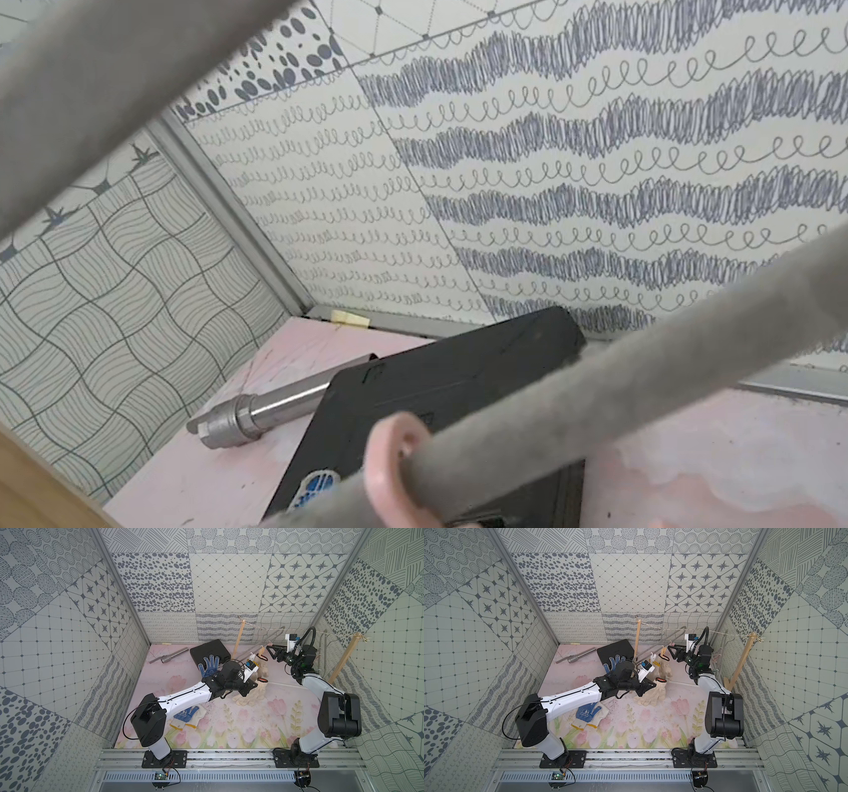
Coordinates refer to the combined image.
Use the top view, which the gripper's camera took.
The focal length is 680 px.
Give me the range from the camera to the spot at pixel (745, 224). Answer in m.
That's 0.395 m.
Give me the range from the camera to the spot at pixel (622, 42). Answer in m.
That's 0.375 m.
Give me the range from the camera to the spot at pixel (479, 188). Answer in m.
That's 0.552 m.
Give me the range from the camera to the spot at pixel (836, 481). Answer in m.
That's 0.347 m.
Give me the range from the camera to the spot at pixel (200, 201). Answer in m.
That's 0.913 m.
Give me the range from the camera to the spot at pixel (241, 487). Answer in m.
That's 0.677 m.
